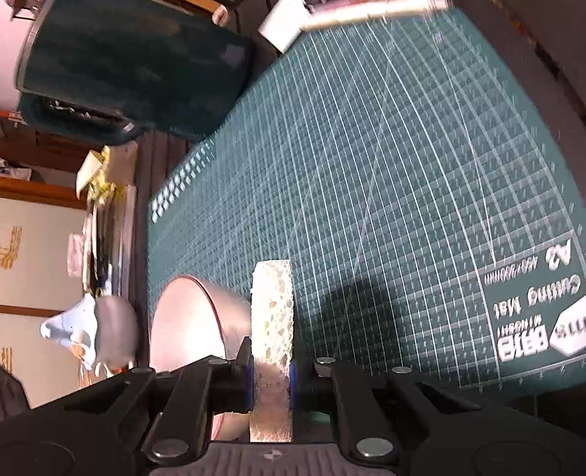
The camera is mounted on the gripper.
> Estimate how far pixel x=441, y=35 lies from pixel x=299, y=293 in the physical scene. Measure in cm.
about 18.9 cm
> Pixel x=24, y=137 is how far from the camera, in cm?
about 189.5 cm
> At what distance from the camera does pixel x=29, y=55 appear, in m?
about 0.206 m
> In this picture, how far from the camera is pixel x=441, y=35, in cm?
about 16.8 cm
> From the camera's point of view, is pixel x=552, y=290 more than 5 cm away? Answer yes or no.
yes
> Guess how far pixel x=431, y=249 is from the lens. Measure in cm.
about 16.1 cm
